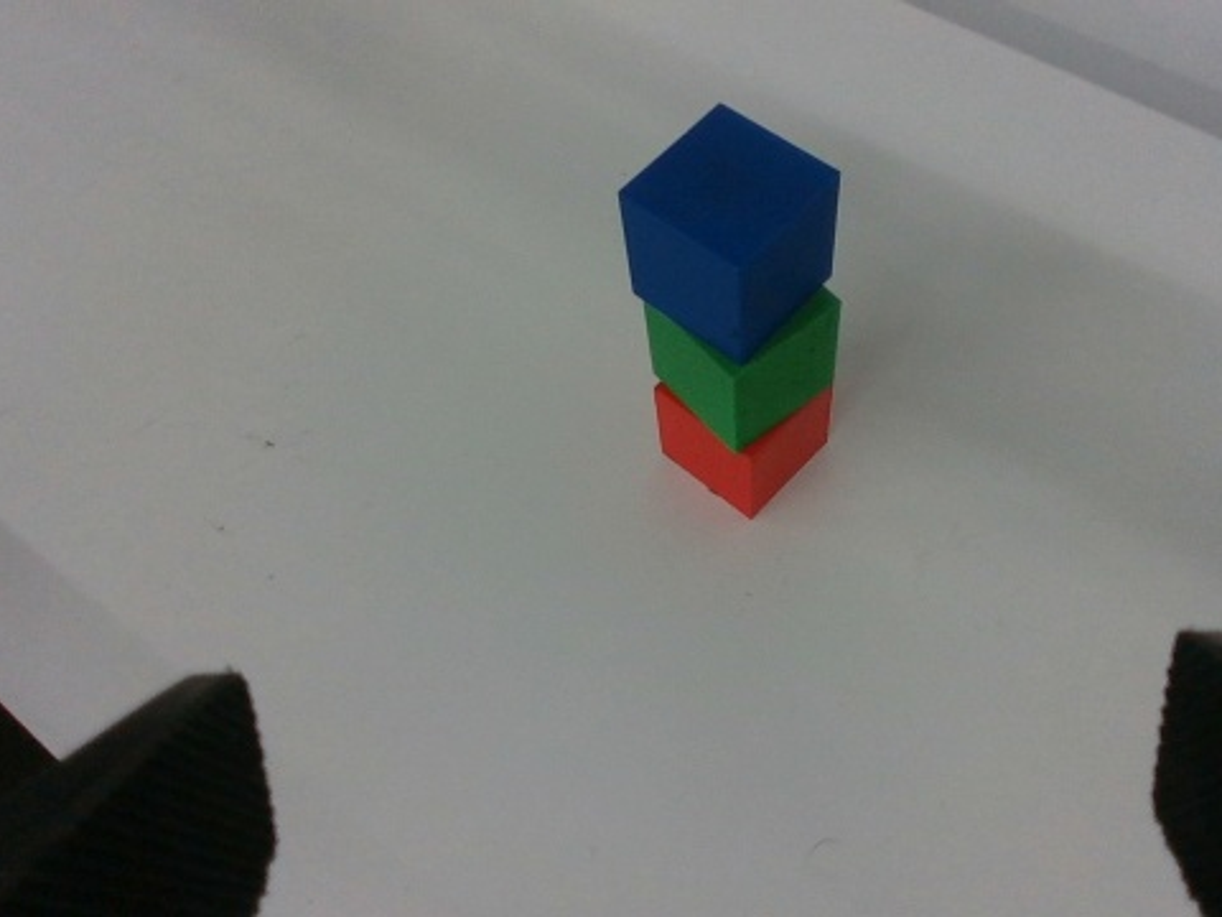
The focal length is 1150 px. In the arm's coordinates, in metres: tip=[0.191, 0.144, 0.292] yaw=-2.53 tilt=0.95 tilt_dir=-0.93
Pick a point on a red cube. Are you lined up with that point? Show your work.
Red cube: pixel (737, 459)
Spot straight below the gripper: below the image
Gap right in the image ≈ 0.009 m
Gap up in the image ≈ 0.210 m
Image right, in the arm's axes = (cos(yaw), sin(yaw)) = (cos(-2.53), sin(-2.53)) = (-0.819, -0.574)
Image up, in the arm's axes = (-sin(yaw), cos(yaw)) = (0.574, -0.819)
Move = gap right * image right + gap up * image up = 0.009 * (-0.819, -0.574) + 0.210 * (0.574, -0.819) = (0.113, -0.177) m
Goal = tip + move = (0.191, 0.144) + (0.113, -0.177) = (0.304, -0.033) m
Length of the move = sqrt(0.113^2 + (-0.177)^2) = 0.210 m
Lined up (within 0.02 m)? 0.210 >= 0.02, so no
